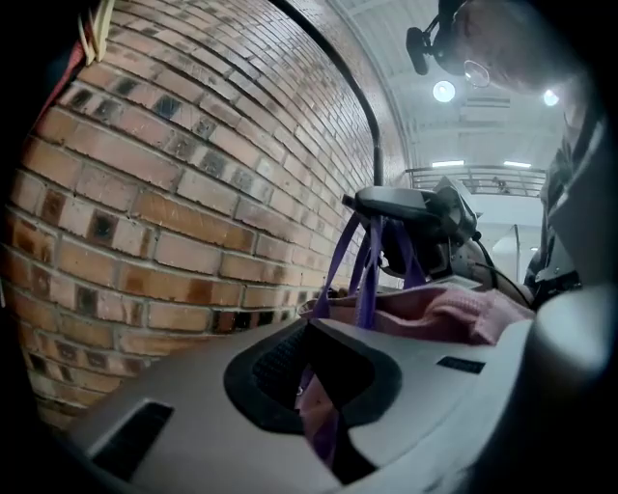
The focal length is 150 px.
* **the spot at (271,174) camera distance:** 0.346 metres.
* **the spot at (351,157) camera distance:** 0.691 metres.
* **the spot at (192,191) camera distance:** 0.217 metres.
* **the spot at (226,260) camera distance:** 0.280 metres.
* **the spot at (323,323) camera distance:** 0.097 metres.
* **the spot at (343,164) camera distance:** 0.621 metres.
